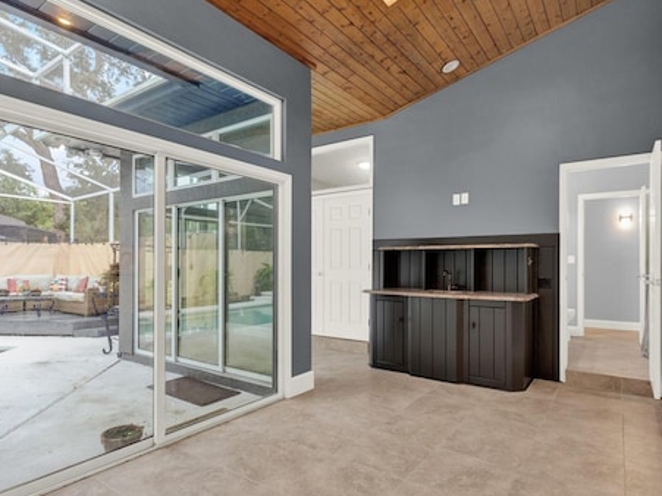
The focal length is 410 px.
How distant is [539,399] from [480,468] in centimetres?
150

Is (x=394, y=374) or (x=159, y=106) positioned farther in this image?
(x=394, y=374)

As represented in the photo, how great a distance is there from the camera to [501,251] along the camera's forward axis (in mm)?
4308

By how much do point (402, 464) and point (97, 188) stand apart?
8.06 ft

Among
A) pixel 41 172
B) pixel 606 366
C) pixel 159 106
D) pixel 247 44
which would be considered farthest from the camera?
pixel 606 366

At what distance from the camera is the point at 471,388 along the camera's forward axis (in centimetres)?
384

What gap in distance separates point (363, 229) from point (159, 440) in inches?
146

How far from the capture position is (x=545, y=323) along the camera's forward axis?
13.4 ft

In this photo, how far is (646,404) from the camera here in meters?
3.37

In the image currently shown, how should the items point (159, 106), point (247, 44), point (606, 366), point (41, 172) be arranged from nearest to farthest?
point (41, 172)
point (159, 106)
point (247, 44)
point (606, 366)

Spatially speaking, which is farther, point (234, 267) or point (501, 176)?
point (501, 176)

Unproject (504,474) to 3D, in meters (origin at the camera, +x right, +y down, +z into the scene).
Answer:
(0.96, 1.25, 2.24)

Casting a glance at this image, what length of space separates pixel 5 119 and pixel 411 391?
137 inches

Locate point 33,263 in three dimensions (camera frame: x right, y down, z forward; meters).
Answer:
(-1.63, 0.09, 2.27)

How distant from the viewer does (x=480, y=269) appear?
4.43 meters

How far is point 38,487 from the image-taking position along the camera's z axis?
208 centimetres

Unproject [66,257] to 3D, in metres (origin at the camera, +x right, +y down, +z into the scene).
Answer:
(-1.53, 0.06, 2.41)

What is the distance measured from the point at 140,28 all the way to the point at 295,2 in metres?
1.14

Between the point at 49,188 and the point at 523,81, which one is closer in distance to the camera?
the point at 49,188

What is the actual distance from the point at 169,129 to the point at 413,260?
3043 millimetres

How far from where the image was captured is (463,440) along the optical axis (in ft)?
8.79

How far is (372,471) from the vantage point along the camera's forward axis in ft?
7.48

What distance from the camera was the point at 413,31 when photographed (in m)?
3.74
